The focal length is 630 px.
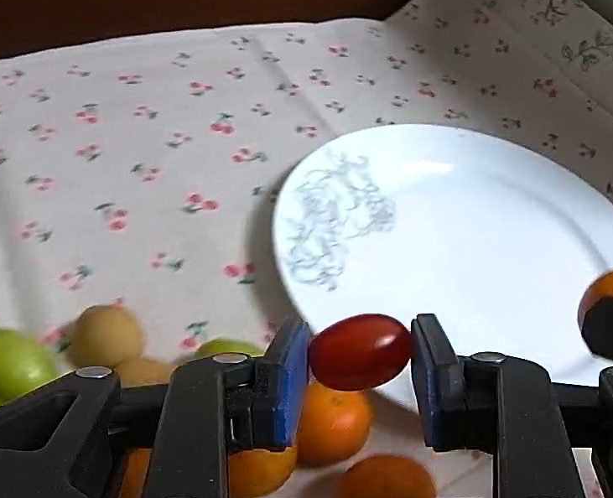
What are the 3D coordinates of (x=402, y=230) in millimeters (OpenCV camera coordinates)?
(47, -9, 305)

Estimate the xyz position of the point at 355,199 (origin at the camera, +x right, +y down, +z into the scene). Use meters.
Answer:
(0.025, -0.025, 0.312)

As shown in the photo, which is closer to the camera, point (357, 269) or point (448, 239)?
point (357, 269)

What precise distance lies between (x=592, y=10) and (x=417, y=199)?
195 mm

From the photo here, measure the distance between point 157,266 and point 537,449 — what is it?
0.21 metres

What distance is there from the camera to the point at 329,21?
43.5cm

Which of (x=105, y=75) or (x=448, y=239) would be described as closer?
(x=448, y=239)

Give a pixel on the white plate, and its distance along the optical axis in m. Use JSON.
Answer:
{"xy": [474, 222], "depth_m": 0.319}

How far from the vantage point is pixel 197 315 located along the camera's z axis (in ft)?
0.83

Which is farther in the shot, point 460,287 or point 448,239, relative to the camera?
point 448,239

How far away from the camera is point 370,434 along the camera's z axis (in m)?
0.23

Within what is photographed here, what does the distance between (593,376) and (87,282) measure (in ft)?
0.72

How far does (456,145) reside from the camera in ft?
1.16

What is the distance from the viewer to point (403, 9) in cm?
45.6

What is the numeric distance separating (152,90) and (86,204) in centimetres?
10.2

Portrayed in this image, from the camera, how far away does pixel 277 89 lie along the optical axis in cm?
37.9

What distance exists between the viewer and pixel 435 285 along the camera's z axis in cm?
28.3

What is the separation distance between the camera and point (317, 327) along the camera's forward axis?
0.24 metres
